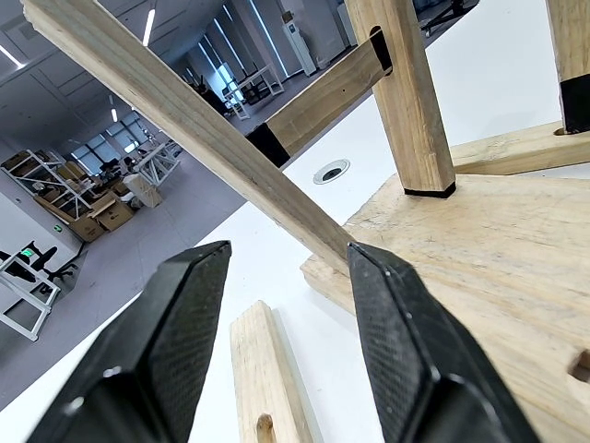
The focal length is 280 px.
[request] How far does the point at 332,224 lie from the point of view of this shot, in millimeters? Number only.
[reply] 166
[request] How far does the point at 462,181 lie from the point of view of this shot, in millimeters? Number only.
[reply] 211
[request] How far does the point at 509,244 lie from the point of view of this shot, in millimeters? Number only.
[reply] 155
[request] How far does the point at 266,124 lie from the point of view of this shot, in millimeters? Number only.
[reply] 151
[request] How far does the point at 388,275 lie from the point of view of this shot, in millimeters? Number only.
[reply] 70
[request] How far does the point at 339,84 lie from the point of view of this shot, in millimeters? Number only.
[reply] 167
